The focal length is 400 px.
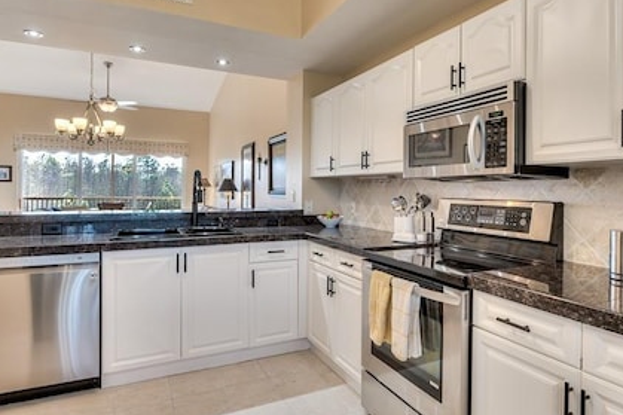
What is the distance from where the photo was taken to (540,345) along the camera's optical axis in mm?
1371

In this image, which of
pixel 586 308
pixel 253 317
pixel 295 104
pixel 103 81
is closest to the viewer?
pixel 586 308

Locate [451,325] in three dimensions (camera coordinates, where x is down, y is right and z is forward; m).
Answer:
(0.49, 0.59, 1.69)

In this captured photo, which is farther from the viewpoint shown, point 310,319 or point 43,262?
point 310,319

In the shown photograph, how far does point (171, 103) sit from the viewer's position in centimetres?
843

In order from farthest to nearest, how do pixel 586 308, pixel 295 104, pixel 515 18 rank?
pixel 295 104 > pixel 515 18 > pixel 586 308

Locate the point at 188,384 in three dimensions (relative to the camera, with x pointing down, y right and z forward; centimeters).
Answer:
(116, -81, 278)

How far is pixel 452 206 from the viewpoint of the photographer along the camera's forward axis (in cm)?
249

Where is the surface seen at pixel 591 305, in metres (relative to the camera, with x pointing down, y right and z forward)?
(0.30, 0.86, 1.21)

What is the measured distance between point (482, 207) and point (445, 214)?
300 millimetres

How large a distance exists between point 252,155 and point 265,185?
75cm

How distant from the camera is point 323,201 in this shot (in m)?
3.87

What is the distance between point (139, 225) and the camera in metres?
3.22

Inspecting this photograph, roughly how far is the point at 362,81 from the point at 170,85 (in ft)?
18.5

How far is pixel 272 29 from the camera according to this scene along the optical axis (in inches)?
112

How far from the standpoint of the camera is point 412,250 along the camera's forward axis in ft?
7.72

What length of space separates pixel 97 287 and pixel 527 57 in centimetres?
273

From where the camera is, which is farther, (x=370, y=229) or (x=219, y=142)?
(x=219, y=142)

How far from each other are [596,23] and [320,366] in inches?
103

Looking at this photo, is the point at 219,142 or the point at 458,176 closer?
the point at 458,176

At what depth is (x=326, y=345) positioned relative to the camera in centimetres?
292

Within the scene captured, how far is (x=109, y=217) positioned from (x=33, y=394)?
118 centimetres

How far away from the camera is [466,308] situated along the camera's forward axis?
5.36 feet
